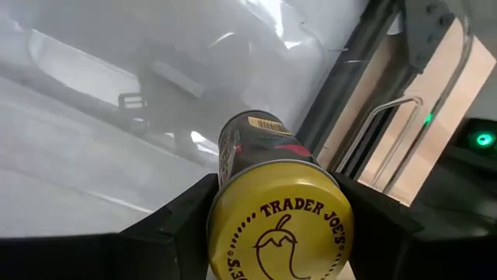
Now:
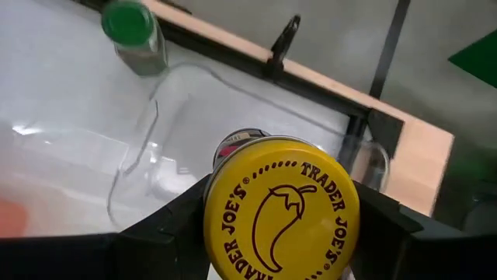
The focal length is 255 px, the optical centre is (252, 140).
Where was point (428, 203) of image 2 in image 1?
[437, 149]
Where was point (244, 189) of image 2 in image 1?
moved
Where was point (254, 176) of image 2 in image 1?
moved
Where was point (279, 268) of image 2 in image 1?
moved
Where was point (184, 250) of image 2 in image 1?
on the gripper
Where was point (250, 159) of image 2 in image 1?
moved
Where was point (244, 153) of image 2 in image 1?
moved
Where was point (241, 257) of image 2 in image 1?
moved
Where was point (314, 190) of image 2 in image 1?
moved
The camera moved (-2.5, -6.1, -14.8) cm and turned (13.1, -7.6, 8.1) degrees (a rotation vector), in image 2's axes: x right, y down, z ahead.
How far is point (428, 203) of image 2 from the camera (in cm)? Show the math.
Same point in image 1: (437, 149)
Lens distortion: small
With the camera's turn undone = (437, 149) rotated by (-13.1, 7.6, -8.1) degrees = (504, 180)
Shift in x = 504 − 428 = 76 px
Pixels from centre = 504 − 252 = 252 px
Depth = (focal length × move right − pixels from centre × move ahead) ÷ shift = (255 × (-2.5) − 252 × (-14.8)) ÷ 76 = (-637.5 − (-3729.6)) ÷ 76 = 3092.1 ÷ 76 = 40.7 cm
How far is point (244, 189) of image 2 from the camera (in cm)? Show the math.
Same point in image 1: it moved, so can't triangulate
Depth ≈ 7.3 cm
